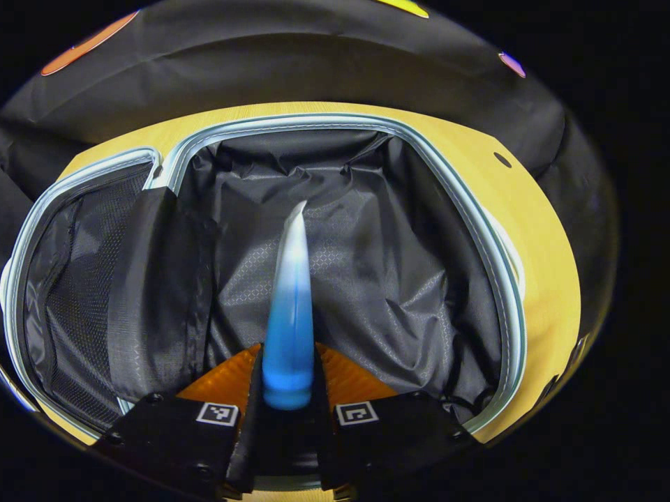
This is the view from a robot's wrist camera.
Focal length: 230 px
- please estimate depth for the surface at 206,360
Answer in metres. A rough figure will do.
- I'd estimate 0.13 m.
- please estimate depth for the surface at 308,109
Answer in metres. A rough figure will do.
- I'd estimate 0.33 m.
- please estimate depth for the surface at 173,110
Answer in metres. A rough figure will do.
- I'd estimate 0.25 m.
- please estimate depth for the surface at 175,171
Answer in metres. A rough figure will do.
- I'd estimate 0.14 m.
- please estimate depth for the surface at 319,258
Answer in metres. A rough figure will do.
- I'd estimate 0.20 m.
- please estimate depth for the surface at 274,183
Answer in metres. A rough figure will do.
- I'd estimate 0.22 m.
